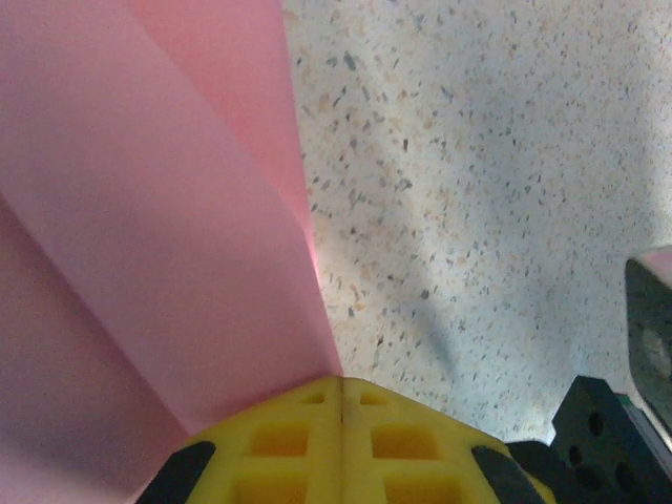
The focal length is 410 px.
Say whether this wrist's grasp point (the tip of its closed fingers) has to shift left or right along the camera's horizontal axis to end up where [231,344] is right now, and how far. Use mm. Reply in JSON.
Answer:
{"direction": "left", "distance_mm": 21}

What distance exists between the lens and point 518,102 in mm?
159

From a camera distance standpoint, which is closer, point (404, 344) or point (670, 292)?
point (670, 292)

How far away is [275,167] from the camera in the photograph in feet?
0.306

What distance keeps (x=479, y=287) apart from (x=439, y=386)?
0.129 ft

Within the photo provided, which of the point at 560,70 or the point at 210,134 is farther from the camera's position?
the point at 560,70

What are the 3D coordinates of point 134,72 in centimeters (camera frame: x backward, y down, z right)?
(-6.6, -2.9, -3.3)

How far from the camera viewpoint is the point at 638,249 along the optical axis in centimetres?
24.6

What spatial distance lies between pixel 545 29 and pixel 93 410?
0.657ft

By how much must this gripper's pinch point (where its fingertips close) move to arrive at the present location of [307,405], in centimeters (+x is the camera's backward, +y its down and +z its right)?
(1.6, -0.5, -0.7)

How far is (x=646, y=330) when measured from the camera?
88 mm

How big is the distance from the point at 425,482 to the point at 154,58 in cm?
8.0

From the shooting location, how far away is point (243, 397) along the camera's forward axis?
8.0 cm

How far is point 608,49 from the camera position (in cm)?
20.2

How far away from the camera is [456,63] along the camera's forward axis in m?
0.135

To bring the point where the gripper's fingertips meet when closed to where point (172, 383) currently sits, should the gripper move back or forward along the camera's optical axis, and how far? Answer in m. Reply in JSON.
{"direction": "back", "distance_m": 0.018}

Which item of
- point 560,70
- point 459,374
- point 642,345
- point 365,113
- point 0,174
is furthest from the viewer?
point 560,70

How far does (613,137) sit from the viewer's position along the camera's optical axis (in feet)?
0.698

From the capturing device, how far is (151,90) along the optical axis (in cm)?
6.8

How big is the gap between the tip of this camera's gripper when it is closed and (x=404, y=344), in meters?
0.043

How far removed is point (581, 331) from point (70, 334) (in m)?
0.221

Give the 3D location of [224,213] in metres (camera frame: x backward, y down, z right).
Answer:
(-0.073, -0.007, -0.020)

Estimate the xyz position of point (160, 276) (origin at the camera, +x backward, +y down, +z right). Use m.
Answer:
(-0.070, 0.004, -0.030)

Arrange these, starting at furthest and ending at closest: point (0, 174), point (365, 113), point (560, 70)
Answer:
point (560, 70)
point (365, 113)
point (0, 174)

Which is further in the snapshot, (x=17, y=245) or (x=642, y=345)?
(x=642, y=345)

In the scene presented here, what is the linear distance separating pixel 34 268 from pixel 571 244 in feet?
0.675

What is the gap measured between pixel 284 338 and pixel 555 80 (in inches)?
6.56
